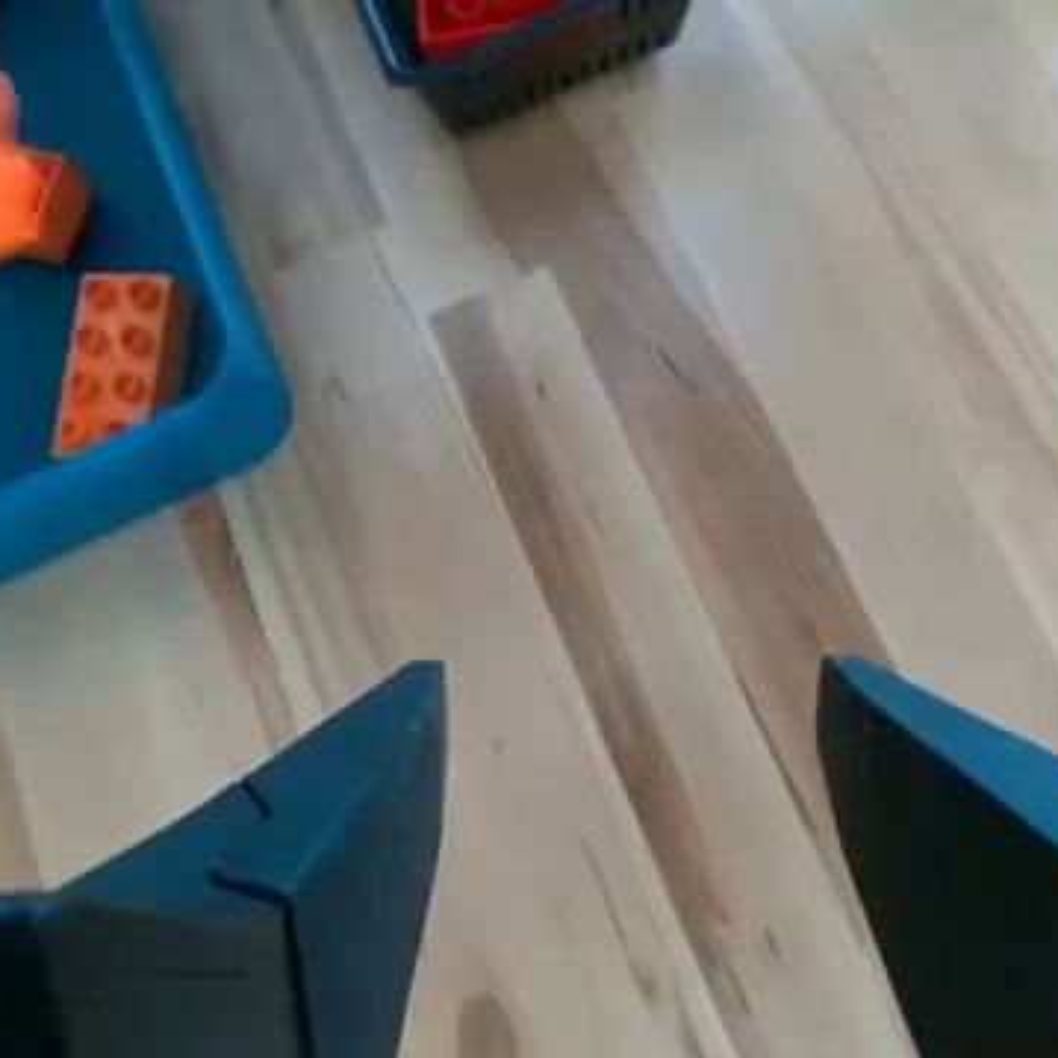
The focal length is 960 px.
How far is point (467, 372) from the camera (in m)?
0.32
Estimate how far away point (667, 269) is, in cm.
31.7
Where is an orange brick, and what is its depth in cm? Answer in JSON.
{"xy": [131, 328], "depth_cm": 30.8}
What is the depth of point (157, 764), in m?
0.30
